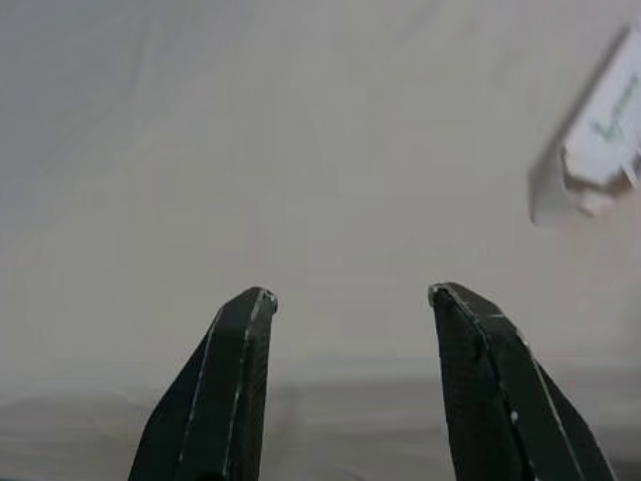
<question>If you measured straight from the spot at (508, 9) to the spot at (333, 260) with a ruler, what would you get? A rough figure will do.</question>
<answer>23 centimetres.</answer>
<question>What distance separates the spot at (508, 9) from the camera? A rough figure will do.</question>
<answer>42 centimetres.</answer>
<question>depth from camera for the spot at (262, 365)
A rough figure will do.</question>
<answer>10 centimetres.</answer>
<question>what is distance of the spot at (333, 260) to the camera
A rough figure will do.</question>
<answer>35 centimetres.</answer>
